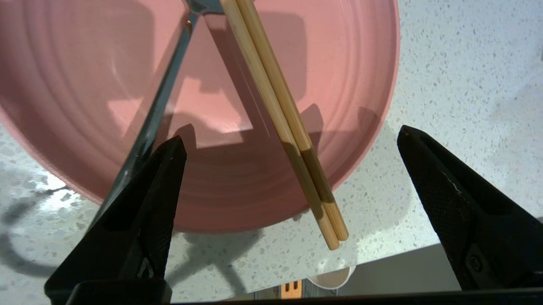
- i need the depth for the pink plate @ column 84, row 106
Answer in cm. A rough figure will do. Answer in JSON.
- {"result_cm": 13}
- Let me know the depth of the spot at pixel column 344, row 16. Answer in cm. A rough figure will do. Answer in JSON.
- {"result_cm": 18}
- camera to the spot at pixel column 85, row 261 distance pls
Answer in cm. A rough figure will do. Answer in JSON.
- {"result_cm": 7}
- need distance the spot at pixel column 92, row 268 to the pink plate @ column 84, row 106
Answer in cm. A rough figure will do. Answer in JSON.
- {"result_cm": 9}
